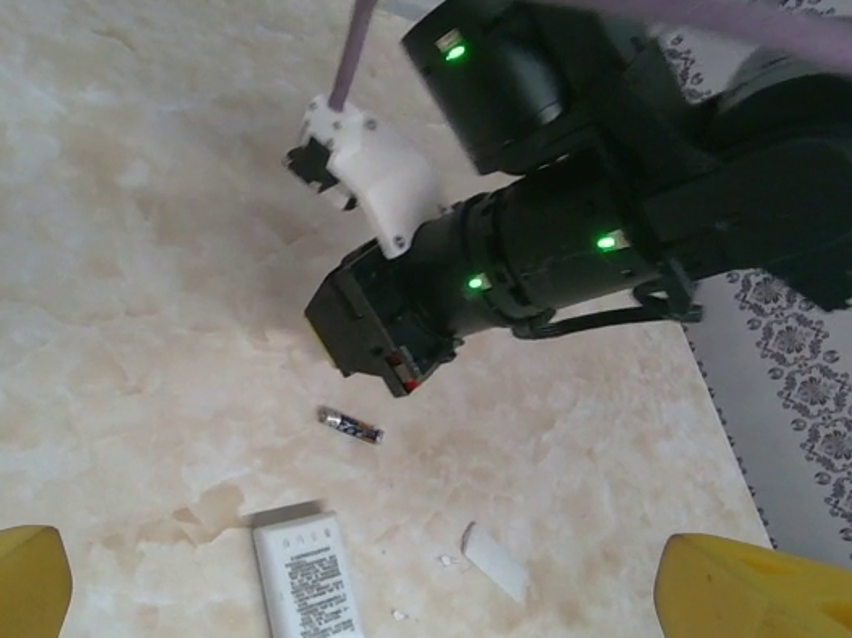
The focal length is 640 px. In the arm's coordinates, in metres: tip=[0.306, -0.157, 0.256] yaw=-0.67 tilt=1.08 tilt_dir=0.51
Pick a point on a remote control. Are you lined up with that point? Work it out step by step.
Remote control: pixel (317, 603)
Going straight down, the gripper lands at: (29, 633)
Error right in the picture ≈ 0.130 m
Error up in the picture ≈ 0.019 m
Picture right, in the arm's axes = (cos(yaw), sin(yaw)) = (cos(-0.67), sin(-0.67)) = (0.784, -0.621)
Picture up, in the arm's axes = (-sin(yaw), cos(yaw)) = (0.621, 0.784)
Move = error right × picture right + error up × picture up = 0.130 × (0.784, -0.621) + 0.019 × (0.621, 0.784) = (0.114, -0.066) m
Goal = tip + move = (0.306, -0.157) + (0.114, -0.066) = (0.420, -0.223) m
Length of the move = √(0.114² + (-0.066)²) = 0.132 m
Lined up (within 0.02 m)? 0.132 ≥ 0.02, so no
